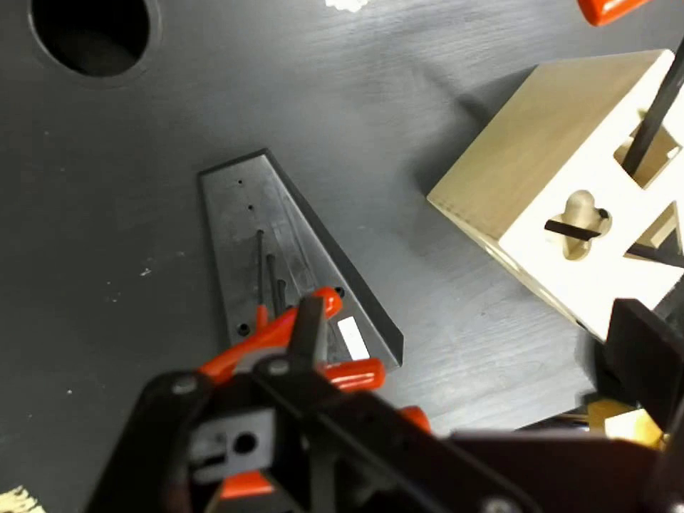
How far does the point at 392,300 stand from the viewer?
1.471 feet

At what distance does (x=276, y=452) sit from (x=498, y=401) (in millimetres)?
428

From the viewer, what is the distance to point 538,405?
50.9cm

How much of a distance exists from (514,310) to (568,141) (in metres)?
0.204

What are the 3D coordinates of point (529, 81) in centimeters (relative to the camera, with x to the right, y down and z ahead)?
(14.6, -13.6, 40.2)

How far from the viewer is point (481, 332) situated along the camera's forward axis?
472 mm

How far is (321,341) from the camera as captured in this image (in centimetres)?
14.4

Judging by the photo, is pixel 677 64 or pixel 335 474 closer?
pixel 335 474

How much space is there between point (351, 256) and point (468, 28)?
0.196 meters

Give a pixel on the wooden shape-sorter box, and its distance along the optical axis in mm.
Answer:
(526, 143), 344 mm

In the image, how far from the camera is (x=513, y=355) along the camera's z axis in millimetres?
486

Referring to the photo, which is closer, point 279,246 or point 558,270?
point 558,270

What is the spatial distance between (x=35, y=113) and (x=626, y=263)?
0.404 meters

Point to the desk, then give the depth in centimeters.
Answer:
(85, 250), 40.2 centimeters

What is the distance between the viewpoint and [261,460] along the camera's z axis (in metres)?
0.116

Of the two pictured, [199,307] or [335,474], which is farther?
[199,307]

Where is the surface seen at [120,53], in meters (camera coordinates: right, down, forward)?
(-0.153, -0.141, 0.370)

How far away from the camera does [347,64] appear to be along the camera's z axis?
0.386m

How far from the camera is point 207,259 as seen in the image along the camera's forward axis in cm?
41.5
